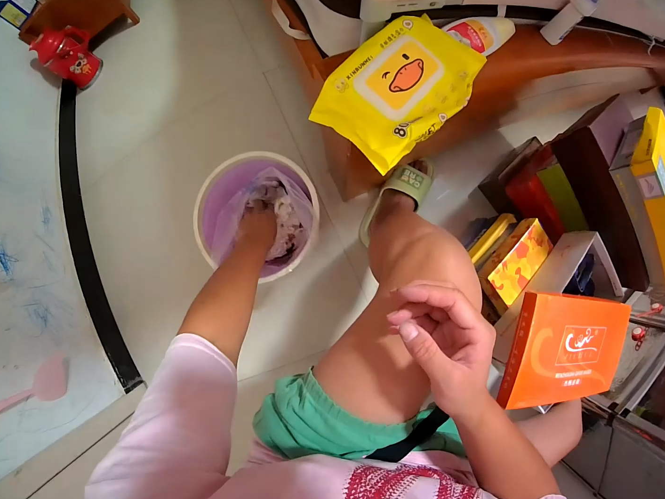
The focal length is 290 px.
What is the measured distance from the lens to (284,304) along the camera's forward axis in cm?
75.0

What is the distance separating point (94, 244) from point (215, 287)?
31.09 inches

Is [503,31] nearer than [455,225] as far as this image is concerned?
Yes

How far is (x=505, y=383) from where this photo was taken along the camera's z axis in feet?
1.031

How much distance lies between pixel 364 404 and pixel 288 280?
1.659 feet

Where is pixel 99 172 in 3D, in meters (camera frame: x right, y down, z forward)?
(-0.800, -0.261, 0.724)

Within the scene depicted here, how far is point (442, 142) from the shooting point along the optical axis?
2.149ft

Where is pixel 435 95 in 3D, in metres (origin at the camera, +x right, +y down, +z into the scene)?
(0.105, -0.158, 0.254)

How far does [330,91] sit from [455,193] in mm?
931

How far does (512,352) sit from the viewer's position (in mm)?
317

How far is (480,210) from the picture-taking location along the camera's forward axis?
695mm

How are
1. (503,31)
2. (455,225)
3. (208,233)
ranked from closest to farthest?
(503,31) → (208,233) → (455,225)

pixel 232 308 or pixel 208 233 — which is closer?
pixel 232 308

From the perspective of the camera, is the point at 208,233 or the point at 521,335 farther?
the point at 208,233

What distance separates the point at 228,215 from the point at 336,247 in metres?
0.320

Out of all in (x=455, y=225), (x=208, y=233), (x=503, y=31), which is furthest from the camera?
(x=455, y=225)

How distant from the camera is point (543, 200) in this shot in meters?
0.500

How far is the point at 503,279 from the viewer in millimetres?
422

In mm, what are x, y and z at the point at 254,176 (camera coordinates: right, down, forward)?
(-135, -124, 475)

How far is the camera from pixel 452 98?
0.254 m

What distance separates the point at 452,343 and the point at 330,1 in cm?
38.0

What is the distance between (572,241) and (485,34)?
37.4 cm

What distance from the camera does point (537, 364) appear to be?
30.0 centimetres
